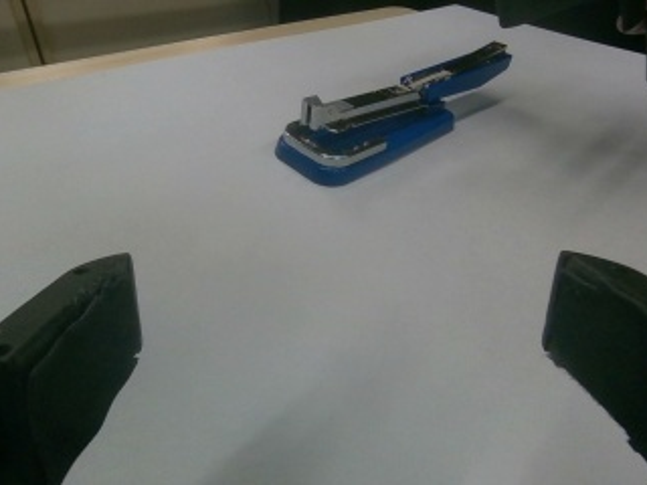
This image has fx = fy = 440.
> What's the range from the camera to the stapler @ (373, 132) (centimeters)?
28.2 centimeters.
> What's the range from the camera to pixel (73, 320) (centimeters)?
6.5 centimeters.
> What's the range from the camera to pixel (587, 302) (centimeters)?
8.3 centimeters.
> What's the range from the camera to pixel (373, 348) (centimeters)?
17.4 centimeters.
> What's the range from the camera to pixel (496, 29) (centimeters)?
53.4 centimeters.
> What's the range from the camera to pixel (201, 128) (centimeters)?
29.6 centimeters.
